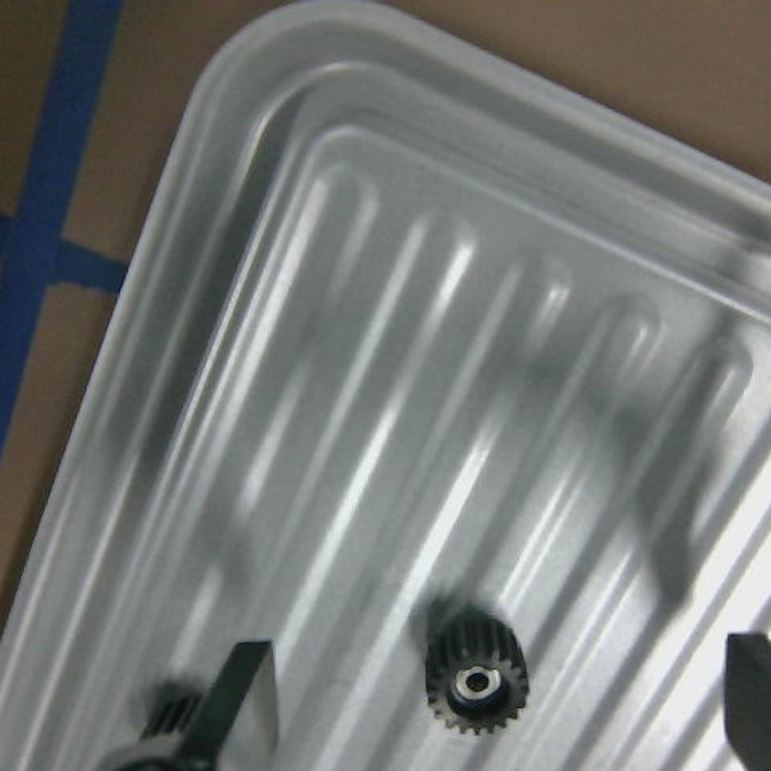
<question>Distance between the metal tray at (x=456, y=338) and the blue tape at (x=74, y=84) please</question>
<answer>Around 8.9 cm.</answer>
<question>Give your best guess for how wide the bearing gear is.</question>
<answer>Around 2.1 cm.</answer>
